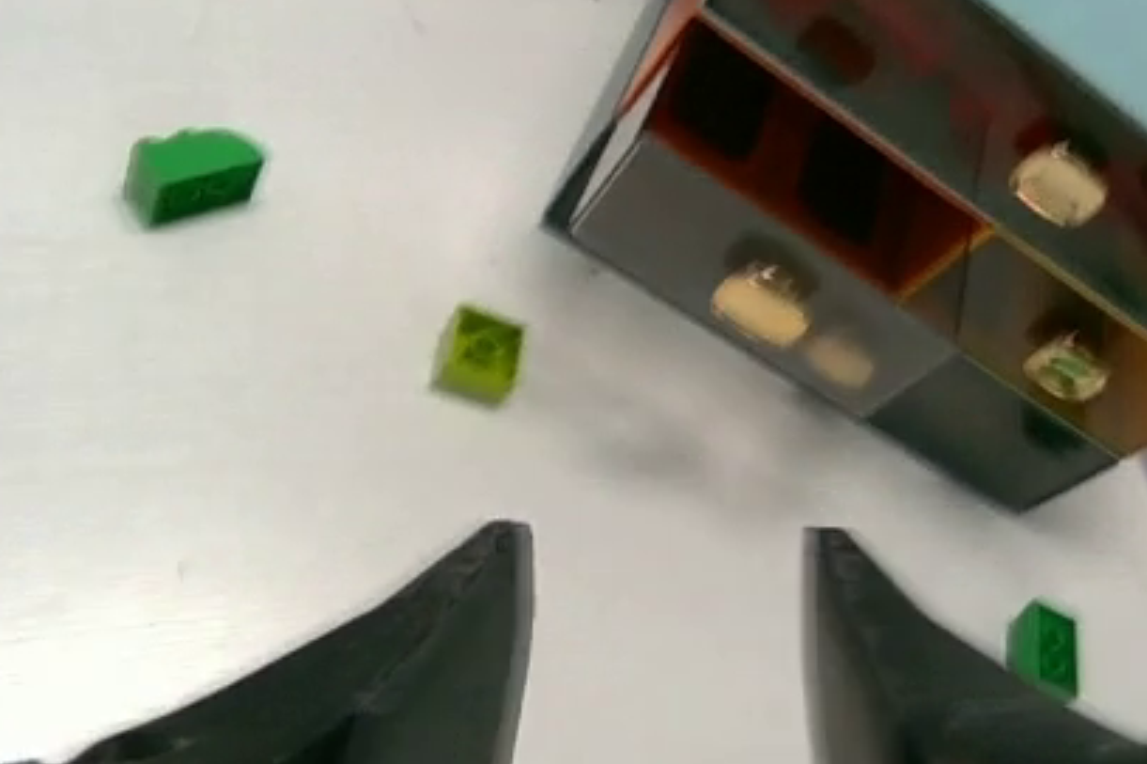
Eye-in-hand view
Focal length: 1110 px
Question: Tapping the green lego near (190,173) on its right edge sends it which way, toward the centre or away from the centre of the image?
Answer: Away from the centre

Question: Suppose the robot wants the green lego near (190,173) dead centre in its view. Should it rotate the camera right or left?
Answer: Left

